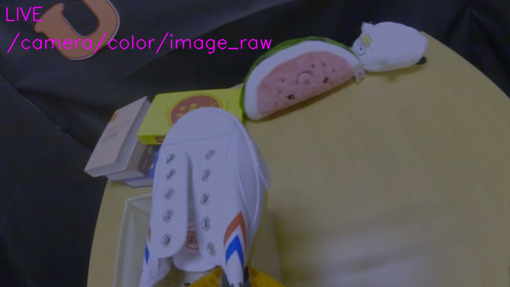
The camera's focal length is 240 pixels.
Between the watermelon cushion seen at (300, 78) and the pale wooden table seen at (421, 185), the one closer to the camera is the pale wooden table.
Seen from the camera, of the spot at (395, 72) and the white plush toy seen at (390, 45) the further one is the spot at (395, 72).
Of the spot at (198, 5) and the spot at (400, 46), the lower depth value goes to the spot at (400, 46).
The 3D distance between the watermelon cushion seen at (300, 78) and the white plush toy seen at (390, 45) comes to twenty-four centimetres.
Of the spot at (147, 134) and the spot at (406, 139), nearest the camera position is the spot at (406, 139).
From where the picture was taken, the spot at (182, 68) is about seventy-seven centimetres away.
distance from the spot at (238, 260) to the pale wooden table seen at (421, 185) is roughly thirty-five centimetres
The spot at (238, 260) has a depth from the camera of twelve centimetres.
